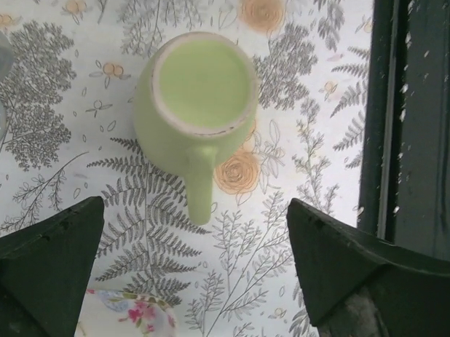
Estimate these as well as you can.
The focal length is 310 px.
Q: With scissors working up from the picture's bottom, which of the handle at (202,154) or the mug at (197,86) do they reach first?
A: the handle
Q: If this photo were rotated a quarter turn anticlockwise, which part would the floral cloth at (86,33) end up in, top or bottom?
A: bottom
